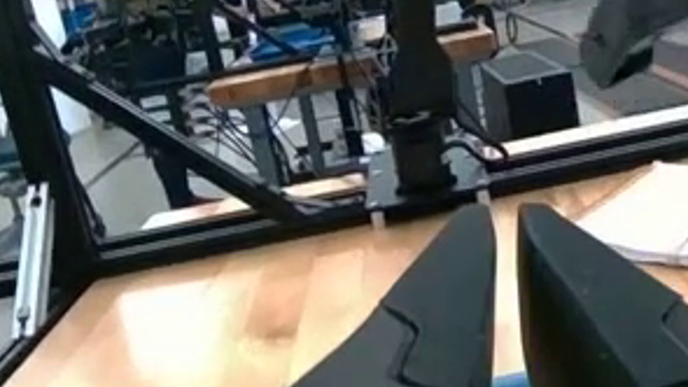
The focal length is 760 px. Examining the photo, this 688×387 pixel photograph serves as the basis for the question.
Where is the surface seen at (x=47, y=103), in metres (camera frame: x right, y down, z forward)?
(-0.278, -0.089, 0.761)

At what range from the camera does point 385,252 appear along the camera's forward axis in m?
0.697

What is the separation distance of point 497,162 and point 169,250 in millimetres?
343

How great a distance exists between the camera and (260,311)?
0.649 m

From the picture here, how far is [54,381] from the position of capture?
624 millimetres

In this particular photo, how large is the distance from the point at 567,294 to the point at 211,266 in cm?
70.8

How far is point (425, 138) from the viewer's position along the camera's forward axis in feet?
2.446

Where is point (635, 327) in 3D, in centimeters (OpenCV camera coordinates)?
(2.7, 1.2, 6.9)

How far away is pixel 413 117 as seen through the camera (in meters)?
0.731

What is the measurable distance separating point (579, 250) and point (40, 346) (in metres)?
0.677

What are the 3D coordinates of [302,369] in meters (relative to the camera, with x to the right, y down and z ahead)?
(-0.026, 0.119, 0.548)

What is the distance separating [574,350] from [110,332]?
2.112ft

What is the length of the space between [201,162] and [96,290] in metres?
0.158

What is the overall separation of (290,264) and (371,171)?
15.2 centimetres

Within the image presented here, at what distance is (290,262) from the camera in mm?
736

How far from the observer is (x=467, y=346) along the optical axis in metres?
0.066

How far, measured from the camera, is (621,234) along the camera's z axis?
0.584 meters

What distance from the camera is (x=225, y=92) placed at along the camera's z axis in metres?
1.831
